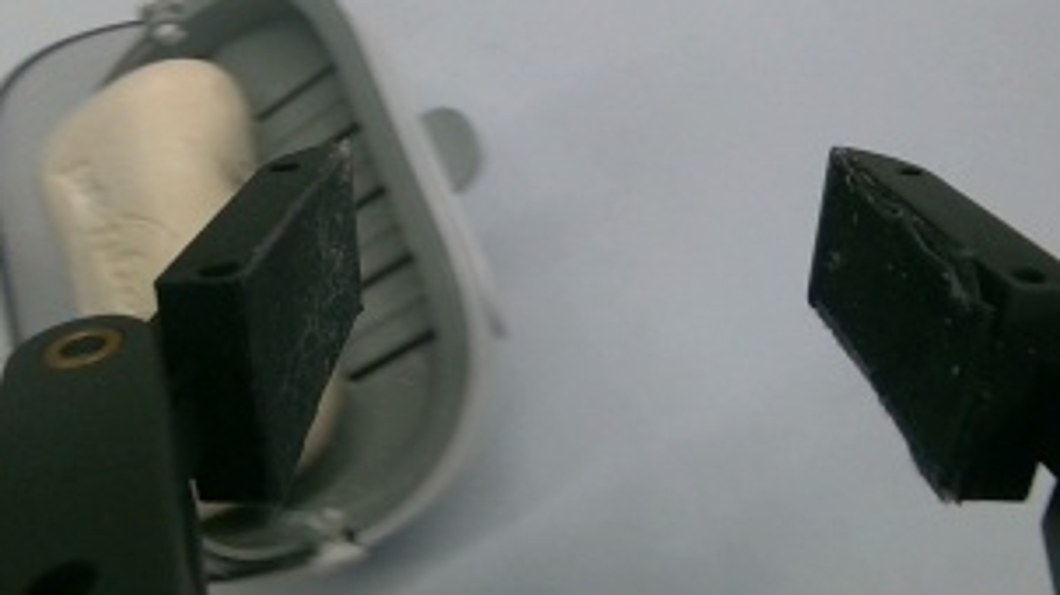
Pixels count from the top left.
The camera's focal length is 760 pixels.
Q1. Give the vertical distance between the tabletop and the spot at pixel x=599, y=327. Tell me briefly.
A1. Measured up from the tabletop, the spot at pixel x=599, y=327 is at 0.0 cm.

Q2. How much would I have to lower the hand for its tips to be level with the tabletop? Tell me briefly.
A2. The tool tip's height over the tabletop is 9.7 cm.

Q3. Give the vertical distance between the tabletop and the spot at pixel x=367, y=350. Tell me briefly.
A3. The spot at pixel x=367, y=350 is 3.2 cm above the tabletop.

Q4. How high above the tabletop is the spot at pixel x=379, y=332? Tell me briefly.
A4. The spot at pixel x=379, y=332 is 3.3 cm above the tabletop.

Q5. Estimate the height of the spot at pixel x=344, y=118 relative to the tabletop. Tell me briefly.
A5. The spot at pixel x=344, y=118 is 3.6 cm above the tabletop.

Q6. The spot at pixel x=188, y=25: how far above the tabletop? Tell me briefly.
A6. Measured up from the tabletop, the spot at pixel x=188, y=25 is at 4.0 cm.

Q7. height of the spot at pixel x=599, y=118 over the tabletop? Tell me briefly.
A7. The spot at pixel x=599, y=118 is 0.0 cm above the tabletop.

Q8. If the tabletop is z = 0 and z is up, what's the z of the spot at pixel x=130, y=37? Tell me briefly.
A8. Measured up from the tabletop, the spot at pixel x=130, y=37 is at 3.9 cm.

